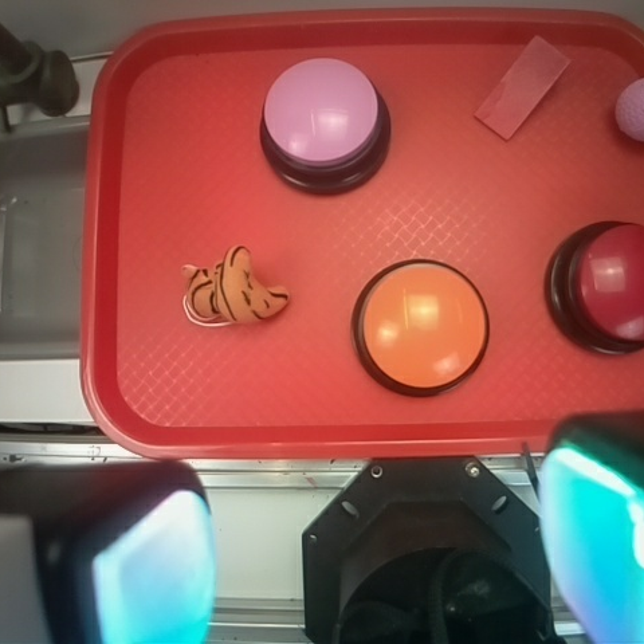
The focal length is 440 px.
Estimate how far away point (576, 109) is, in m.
0.309
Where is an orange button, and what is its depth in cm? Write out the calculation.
Position in the image: (421, 328)
Edges: (359, 357), (480, 296)
Span in pixels = sqrt((480 - 359)**2 + (357 - 296)**2) = 136 px
Actual span ~ 8.2 cm
Distance = focal length * actual span / span in pixels = 440 * 8.2 / 136 = 26.5 cm
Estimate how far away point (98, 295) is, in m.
0.282
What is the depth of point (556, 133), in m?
0.308
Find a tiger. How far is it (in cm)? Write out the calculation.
Position in the image: (236, 289)
Edges: (220, 262), (244, 323)
Span in pixels = sqrt((244 - 220)**2 + (323 - 262)**2) = 66 px
Actual span ~ 3.8 cm
Distance = focal length * actual span / span in pixels = 440 * 3.8 / 66 = 25.3 cm
